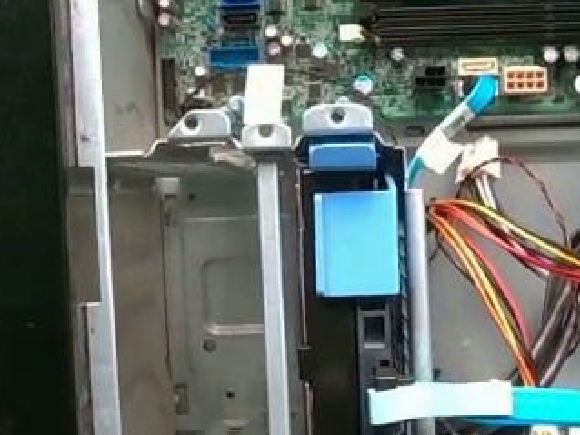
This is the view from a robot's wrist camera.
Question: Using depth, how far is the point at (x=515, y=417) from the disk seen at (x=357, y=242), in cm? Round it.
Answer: 6 cm

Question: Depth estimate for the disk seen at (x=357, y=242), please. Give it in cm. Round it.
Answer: 18 cm

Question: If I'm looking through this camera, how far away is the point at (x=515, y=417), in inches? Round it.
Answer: 7 in

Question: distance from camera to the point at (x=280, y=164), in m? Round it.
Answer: 0.18 m

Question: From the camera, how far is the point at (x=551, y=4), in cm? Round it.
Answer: 30 cm

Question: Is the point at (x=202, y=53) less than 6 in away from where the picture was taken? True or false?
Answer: false

